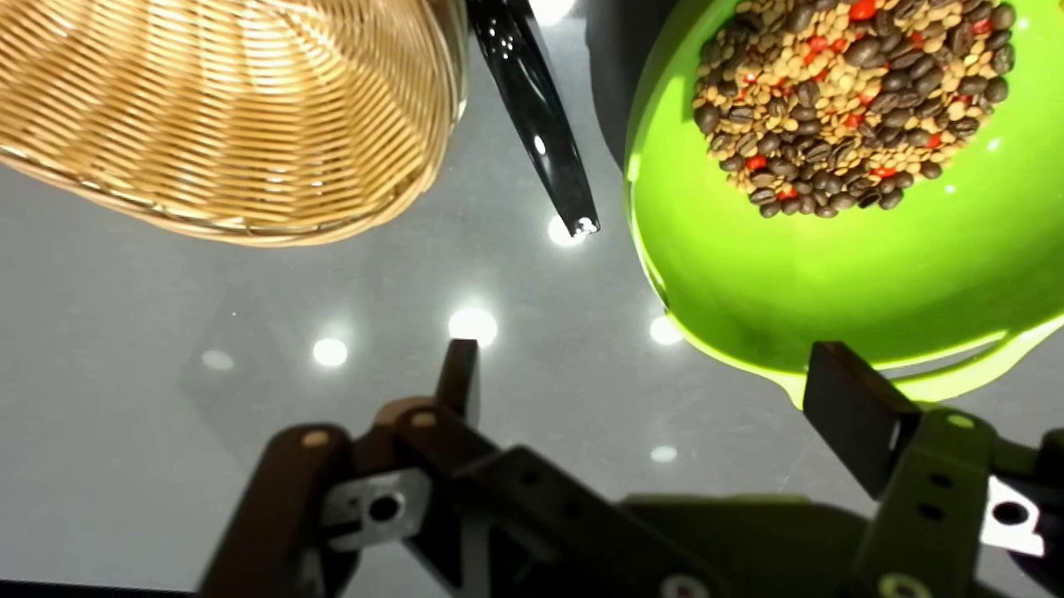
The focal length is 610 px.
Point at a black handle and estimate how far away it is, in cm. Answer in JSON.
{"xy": [544, 138], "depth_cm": 27.6}
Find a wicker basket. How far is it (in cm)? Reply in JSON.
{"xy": [245, 119], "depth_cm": 25.7}
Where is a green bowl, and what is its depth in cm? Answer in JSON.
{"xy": [925, 281], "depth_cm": 26.9}
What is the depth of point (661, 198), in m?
0.248
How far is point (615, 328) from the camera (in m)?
0.374
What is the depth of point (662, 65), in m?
0.178
